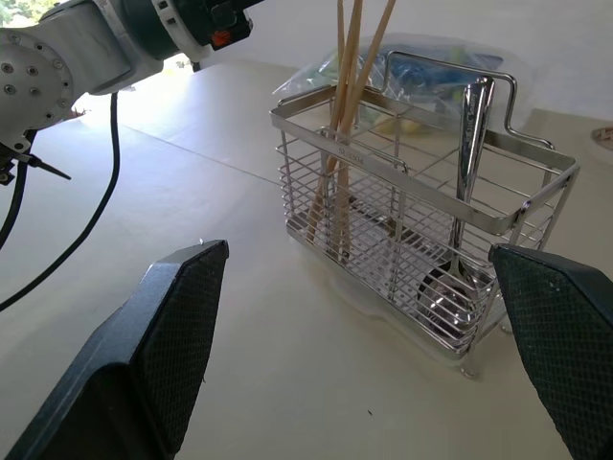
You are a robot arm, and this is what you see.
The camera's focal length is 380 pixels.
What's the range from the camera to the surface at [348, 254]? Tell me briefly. From the viewpoint of this photo, the surface at [348, 254] is 0.358 m away.
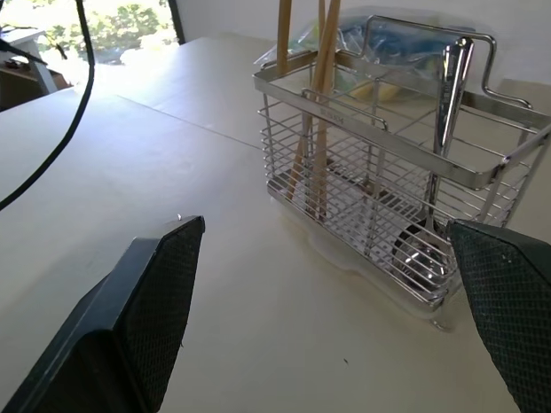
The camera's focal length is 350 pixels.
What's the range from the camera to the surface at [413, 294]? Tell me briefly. From the viewpoint of this photo, the surface at [413, 294] is 0.267 m away.
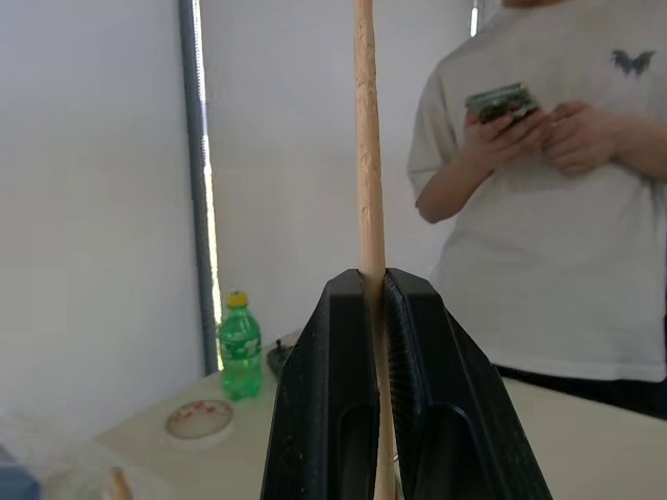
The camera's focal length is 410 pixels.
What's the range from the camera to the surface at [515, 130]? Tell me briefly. From the viewpoint of this photo, the surface at [515, 130] is 0.562 m away.
